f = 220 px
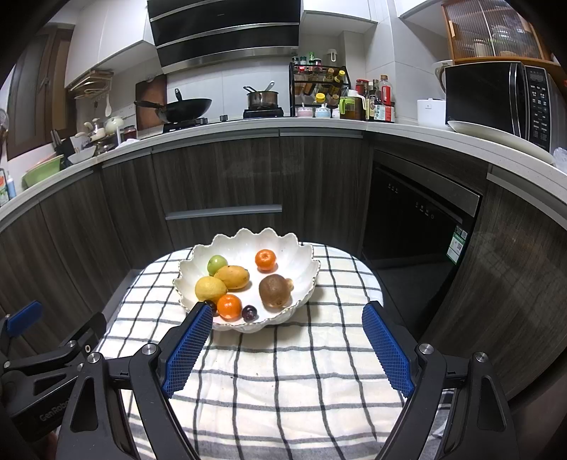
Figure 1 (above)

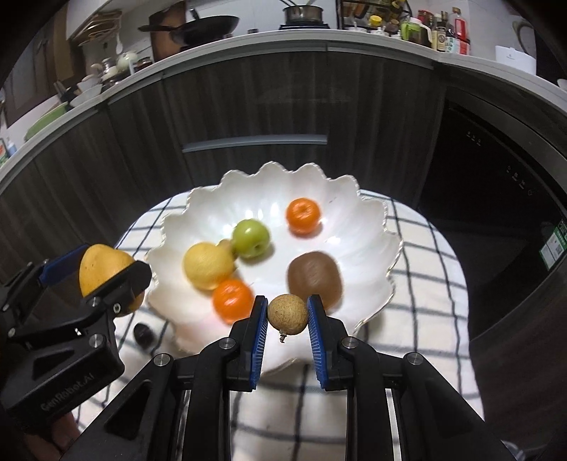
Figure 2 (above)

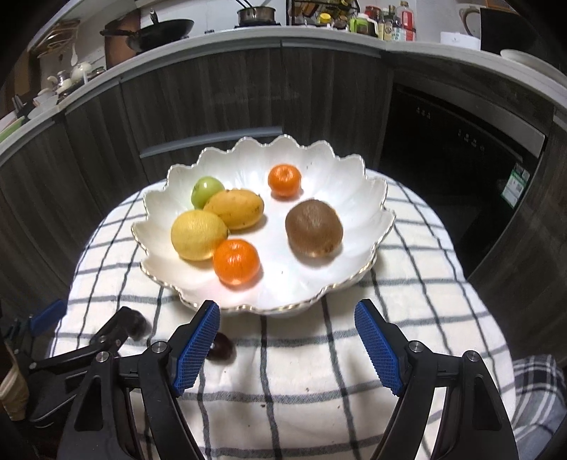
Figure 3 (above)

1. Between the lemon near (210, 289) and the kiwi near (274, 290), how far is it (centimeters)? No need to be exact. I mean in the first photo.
12
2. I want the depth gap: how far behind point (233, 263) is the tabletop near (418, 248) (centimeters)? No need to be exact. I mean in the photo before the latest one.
4
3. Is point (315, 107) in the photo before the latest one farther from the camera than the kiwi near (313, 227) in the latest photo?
yes
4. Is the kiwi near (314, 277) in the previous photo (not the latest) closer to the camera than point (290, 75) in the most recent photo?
yes
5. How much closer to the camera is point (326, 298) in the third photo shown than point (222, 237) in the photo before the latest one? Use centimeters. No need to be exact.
10
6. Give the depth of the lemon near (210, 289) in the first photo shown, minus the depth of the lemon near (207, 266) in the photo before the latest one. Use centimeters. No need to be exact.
16
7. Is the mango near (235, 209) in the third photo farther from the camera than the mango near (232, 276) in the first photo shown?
no
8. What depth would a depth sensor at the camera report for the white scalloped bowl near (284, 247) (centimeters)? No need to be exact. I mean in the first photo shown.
51
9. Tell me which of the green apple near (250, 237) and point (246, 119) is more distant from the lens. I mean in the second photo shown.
point (246, 119)
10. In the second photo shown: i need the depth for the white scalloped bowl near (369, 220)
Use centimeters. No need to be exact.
26
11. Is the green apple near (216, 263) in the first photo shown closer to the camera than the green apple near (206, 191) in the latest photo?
no
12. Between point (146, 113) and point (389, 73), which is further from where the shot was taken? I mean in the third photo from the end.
point (146, 113)
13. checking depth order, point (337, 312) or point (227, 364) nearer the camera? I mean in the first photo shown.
point (227, 364)
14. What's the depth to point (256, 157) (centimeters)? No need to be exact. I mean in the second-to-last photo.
79
